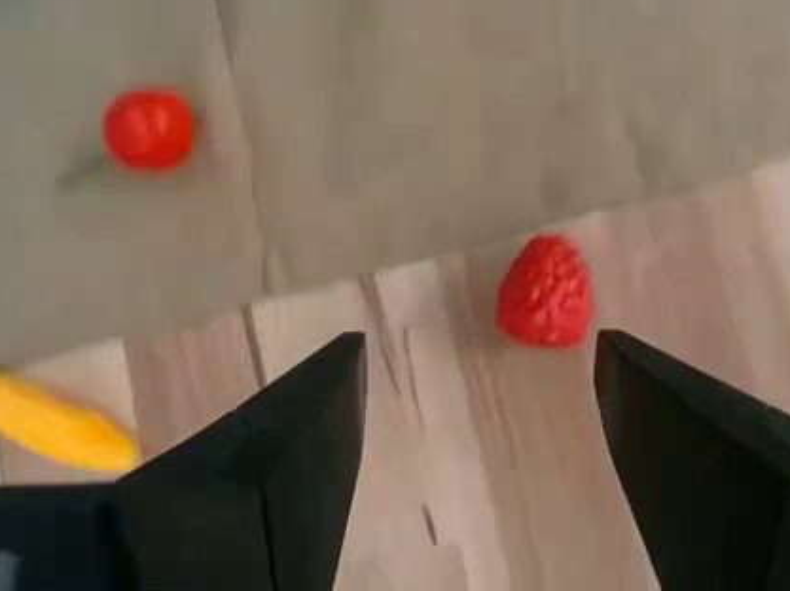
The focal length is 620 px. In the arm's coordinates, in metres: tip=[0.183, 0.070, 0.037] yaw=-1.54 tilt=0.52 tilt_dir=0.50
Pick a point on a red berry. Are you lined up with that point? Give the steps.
Red berry: at (546, 307)
Where the gripper would land: (514, 345)
Error right in the picture ≈ 0.007 m
Error up in the picture ≈ 0.010 m
Picture right, in the arm's axes = (cos(yaw), sin(yaw)) = (cos(-1.54), sin(-1.54)) = (0.031, -1.000)
Picture up, in the arm's axes = (-sin(yaw), cos(yaw)) = (1.000, 0.031)
Move = error right · picture right + error up · picture up = 0.007 · (0.031, -1.000) + 0.010 · (1.000, 0.031) = (0.010, -0.007) m
Goal = tip + move = (0.183, 0.070) + (0.010, -0.007) = (0.193, 0.063) m
Length of the move = √(0.010² + (-0.007)²) = 0.012 m
Lined up (within 0.02 m)? 0.012 < 0.02, so yes
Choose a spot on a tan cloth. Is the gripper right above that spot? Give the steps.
Tan cloth: at (514, 67)
Where the gripper would land: (514, 345)
Error right in the picture ≈ -0.001 m
Error up in the picture ≈ 0.075 m
Picture right, in the arm's axes = (cos(yaw), sin(yaw)) = (cos(-1.54), sin(-1.54)) = (0.031, -1.000)
Picture up, in the arm's axes = (-sin(yaw), cos(yaw)) = (1.000, 0.031)
Move = error right · picture right + error up · picture up = -0.001 · (0.031, -1.000) + 0.075 · (1.000, 0.031) = (0.075, 0.003) m
Goal = tip + move = (0.183, 0.070) + (0.075, 0.003) = (0.258, 0.073) m
Length of the move = √(0.075² + 0.003²) = 0.075 m
Lined up (within 0.02 m)? 0.075 ≥ 0.02, so no
